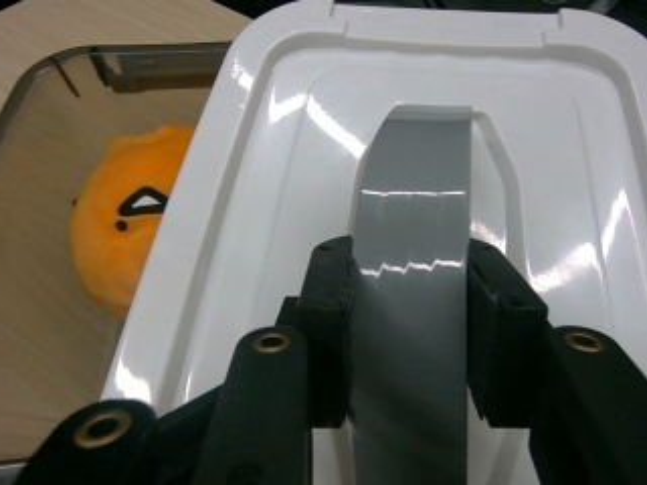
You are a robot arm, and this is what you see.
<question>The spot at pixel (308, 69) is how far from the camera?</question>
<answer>Roughly 7.2 in from the viewpoint.</answer>
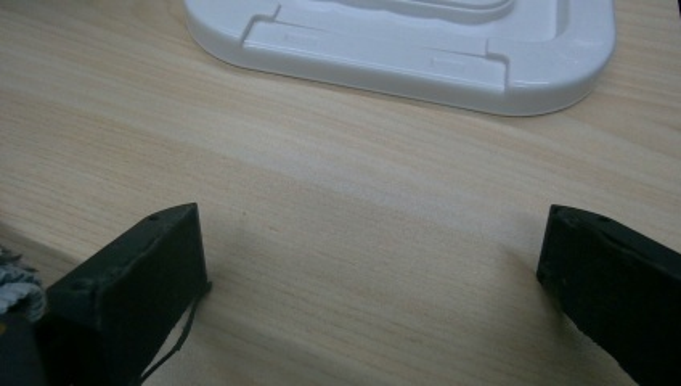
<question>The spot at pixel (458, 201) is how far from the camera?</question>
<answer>Roughly 4.3 in from the viewpoint.</answer>
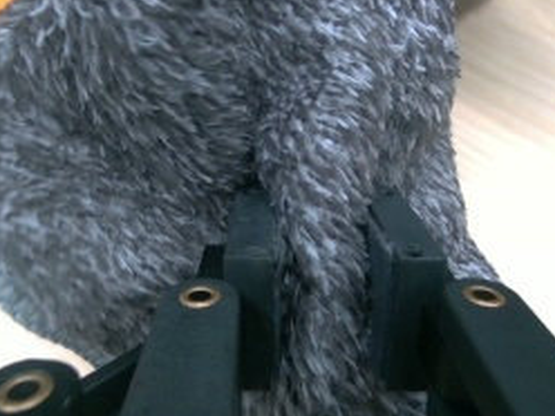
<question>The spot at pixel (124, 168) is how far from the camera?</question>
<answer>Roughly 3.8 in from the viewpoint.</answer>
